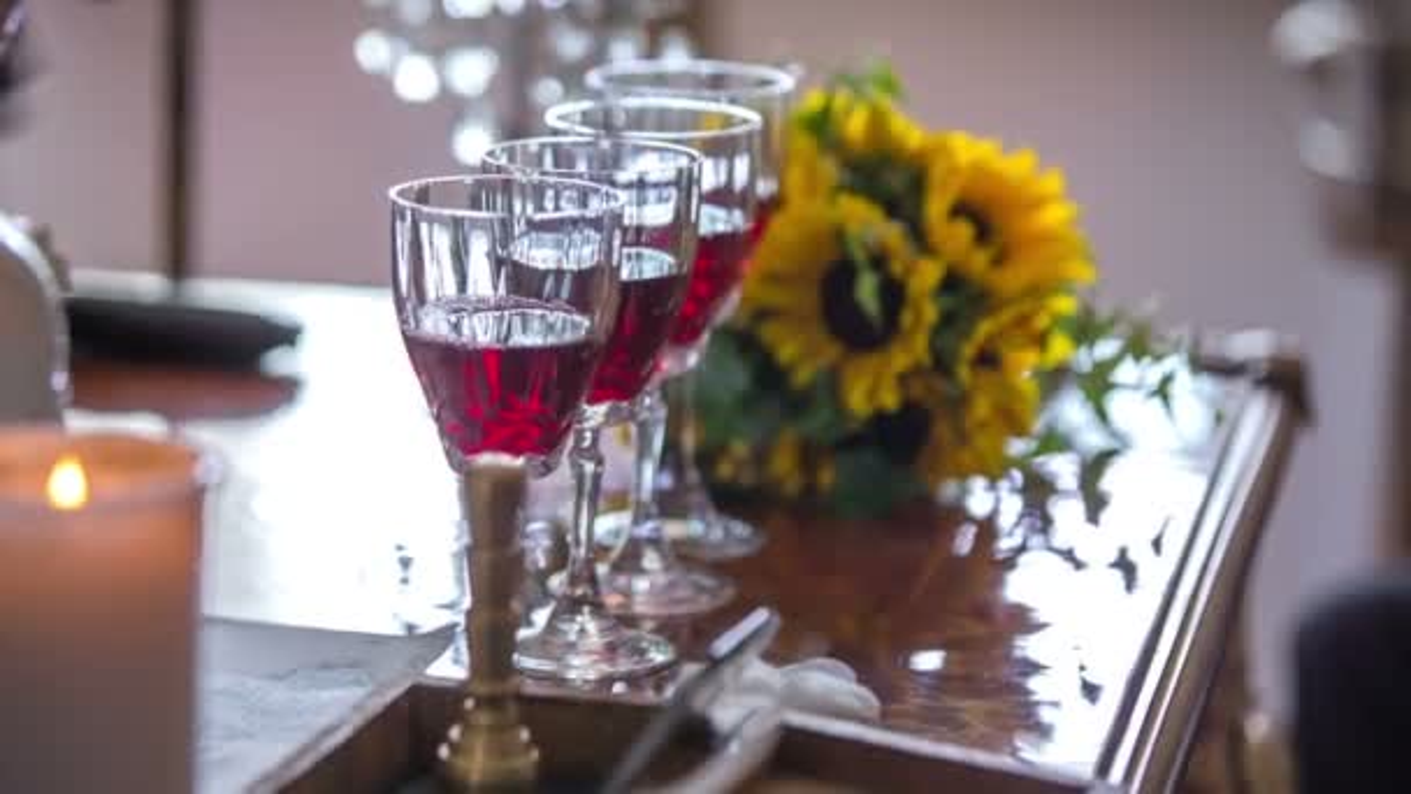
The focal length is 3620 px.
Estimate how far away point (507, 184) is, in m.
1.170
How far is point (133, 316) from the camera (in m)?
1.688
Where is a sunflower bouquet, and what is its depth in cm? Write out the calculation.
Pixel: (901, 314)
Opposite edges: (771, 495), (1022, 152)
Apparent size = √((1022 − 771)² + (495 − 152)²) = 425 px
Physical size ≈ 17.3 cm
Depth = focal length × physical size ÷ apparent size = 3620 × 17.3 ÷ 425 = 147.4 cm
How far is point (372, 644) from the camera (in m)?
1.246
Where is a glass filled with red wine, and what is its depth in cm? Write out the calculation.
Pixel: (613, 379)
Opposite edges: (590, 676), (632, 142)
Apparent size = √((632 − 590)² + (676 − 142)²) = 536 px
Physical size ≈ 18.2 cm
Depth = focal length × physical size ÷ apparent size = 3620 × 18.2 ÷ 536 = 122.9 cm
